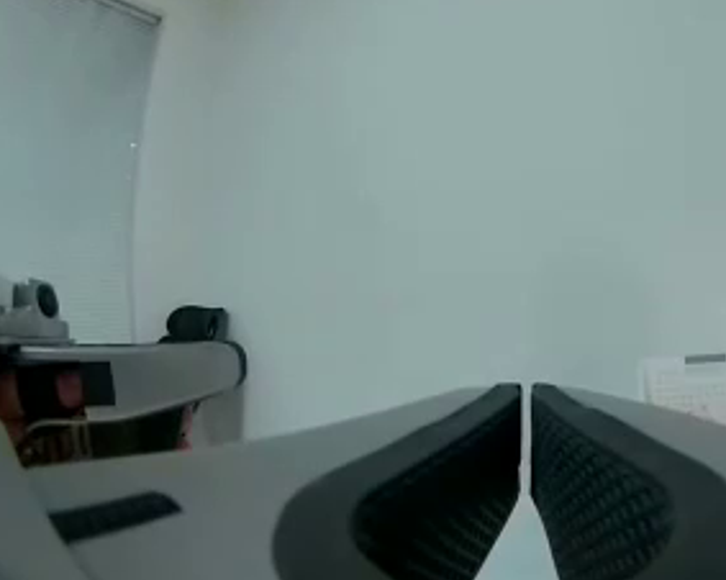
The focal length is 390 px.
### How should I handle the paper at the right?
Pinch it gently by an edge so that it doesn't crease or tear.

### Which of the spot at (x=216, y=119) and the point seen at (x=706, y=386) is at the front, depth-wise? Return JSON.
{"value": "point seen at (x=706, y=386)"}

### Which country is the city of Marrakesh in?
Marrakesh is in Morocco.

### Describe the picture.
Two black gripper fingers sit in front of a plain pale wall, with a window blind and a cluttered desk area at the left and a white printed sheet at the right.

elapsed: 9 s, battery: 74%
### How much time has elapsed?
9 seconds

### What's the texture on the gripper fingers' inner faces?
The inner faces of the black fingers have a fine, grid-like textured pattern.

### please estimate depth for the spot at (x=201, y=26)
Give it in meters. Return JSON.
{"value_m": 1.830}

